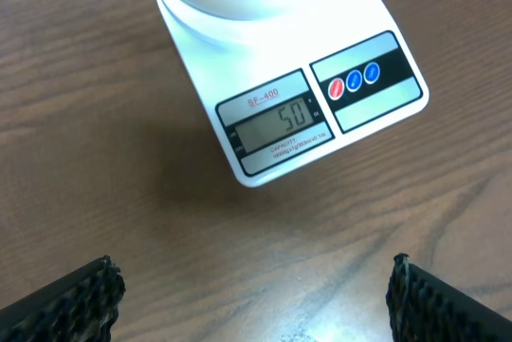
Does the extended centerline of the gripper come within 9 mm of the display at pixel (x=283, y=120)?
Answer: nope
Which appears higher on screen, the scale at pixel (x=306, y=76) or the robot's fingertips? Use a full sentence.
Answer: The scale at pixel (x=306, y=76) is higher in the shot.
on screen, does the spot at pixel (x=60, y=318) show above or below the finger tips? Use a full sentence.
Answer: The spot at pixel (x=60, y=318) appears below the finger tips in the camera image.
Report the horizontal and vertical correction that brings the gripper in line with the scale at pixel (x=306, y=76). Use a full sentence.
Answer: The lateral and vertical move bringing the gripper in line with the scale is 35 mm right and 37 mm up.
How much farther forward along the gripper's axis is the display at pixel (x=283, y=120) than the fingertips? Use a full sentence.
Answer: In the pointing direction, the distance still to close between the jaws and the display at pixel (x=283, y=120) is 136 mm.
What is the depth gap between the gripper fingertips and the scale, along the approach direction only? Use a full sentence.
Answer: Counting only the direction the gripper points, the scale is ahead of the jaw tips by 153 mm.
